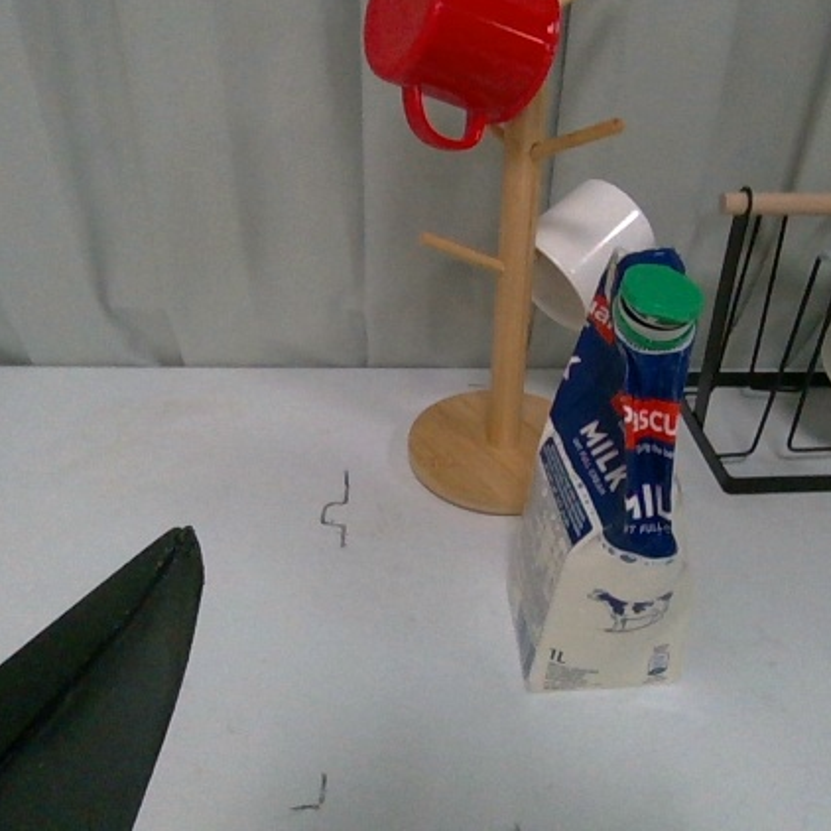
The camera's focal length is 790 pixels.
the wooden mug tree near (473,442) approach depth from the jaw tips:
0.355 metres
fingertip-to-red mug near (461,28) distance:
0.299 metres
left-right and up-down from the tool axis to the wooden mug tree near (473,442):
0.016 metres to the right, 0.235 metres down
